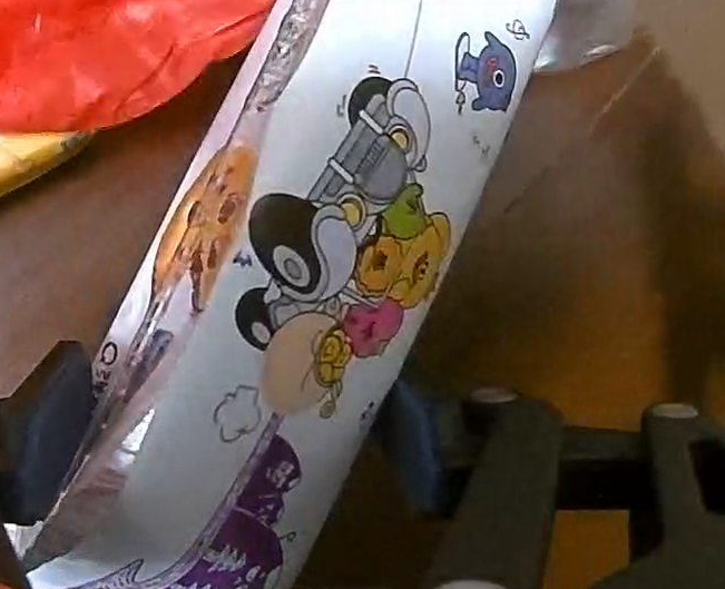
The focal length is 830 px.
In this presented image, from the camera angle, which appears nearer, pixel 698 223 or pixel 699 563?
pixel 699 563

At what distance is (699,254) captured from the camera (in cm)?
32.1

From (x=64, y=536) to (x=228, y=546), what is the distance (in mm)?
23

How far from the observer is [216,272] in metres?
0.104

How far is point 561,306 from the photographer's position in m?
0.298

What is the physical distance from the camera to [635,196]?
31.1 centimetres

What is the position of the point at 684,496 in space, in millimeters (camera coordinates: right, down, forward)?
(33, 22, 80)

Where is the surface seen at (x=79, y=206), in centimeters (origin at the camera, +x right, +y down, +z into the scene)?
(-8.6, -2.6, 24.5)

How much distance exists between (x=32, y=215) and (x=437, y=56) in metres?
0.169

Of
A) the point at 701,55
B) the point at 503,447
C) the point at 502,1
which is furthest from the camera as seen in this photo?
the point at 701,55

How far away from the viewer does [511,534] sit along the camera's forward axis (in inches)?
2.96

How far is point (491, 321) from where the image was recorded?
28.7 cm

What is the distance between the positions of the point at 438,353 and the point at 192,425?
0.181 meters

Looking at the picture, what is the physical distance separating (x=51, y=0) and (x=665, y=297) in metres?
0.247

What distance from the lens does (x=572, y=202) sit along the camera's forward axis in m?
0.301

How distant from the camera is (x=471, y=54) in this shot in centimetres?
11.5

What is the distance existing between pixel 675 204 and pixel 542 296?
7.4cm

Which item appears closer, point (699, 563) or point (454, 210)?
point (699, 563)

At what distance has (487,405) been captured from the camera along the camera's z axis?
0.345 feet

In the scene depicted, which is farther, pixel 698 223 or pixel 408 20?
pixel 698 223

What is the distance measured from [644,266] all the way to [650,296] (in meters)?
0.012

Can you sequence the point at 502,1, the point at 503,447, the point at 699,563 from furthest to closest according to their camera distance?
1. the point at 502,1
2. the point at 503,447
3. the point at 699,563

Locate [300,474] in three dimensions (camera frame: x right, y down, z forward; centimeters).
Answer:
(-0.8, 2.5, 11.5)
